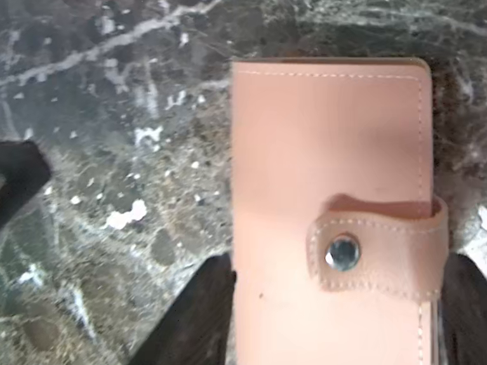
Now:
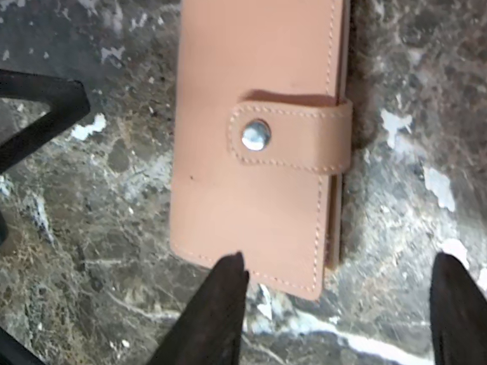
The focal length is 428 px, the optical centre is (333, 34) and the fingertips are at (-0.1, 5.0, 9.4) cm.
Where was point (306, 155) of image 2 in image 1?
[403, 278]
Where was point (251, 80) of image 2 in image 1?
[326, 184]
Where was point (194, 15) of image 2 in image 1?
[251, 106]
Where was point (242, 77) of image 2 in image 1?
[316, 180]
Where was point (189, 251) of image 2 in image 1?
out of view
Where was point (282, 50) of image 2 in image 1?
[362, 149]
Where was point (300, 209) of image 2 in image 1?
[399, 342]
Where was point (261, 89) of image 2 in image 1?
[341, 195]
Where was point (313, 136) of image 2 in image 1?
[410, 256]
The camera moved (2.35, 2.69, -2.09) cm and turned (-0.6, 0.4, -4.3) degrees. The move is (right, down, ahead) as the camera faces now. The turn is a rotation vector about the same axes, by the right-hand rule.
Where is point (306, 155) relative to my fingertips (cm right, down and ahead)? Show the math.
Same point in image 1: (403, 278)
Lens distortion: small
With the camera's turn undone = (403, 278) rotated by (0.6, -0.4, 4.3) degrees = (381, 276)
Disparity in y = 276 − 155 = 121 px
Pixels from centre = 276 − 34 = 242 px
Depth = (focal length × move down − pixels from centre × move ahead) / disparity = (428 × 2.69 − 242 × (-2.09)) / 121 = (1151.32 − (-505.78)) / 121 = 1657.1 / 121 = 13.7 cm
Right of the camera ≈ -0.9 cm
Down from the camera ≈ 3.6 cm
From the fingertips = (right, down, depth) − fingertips = (-0.9, 3.6, 13.7) − (-0.1, 5.0, 9.4) = (-0.8, -1.4, 4.3) cm
Would closing now pinch that exact spot? no
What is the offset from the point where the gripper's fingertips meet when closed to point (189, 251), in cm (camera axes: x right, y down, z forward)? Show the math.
Same point in image 1: out of view, so can't triangulate
Estimated depth ≈ 17.0 cm
Right of the camera ≈ -5.7 cm
Down from the camera ≈ 8.0 cm
From the fingertips = (right, down, depth) − fingertips = (-5.7, 8.0, 17.0) − (-0.1, 5.0, 9.4) = (-5.6, 3.0, 7.6) cm
Would closing now pinch that exact spot? no
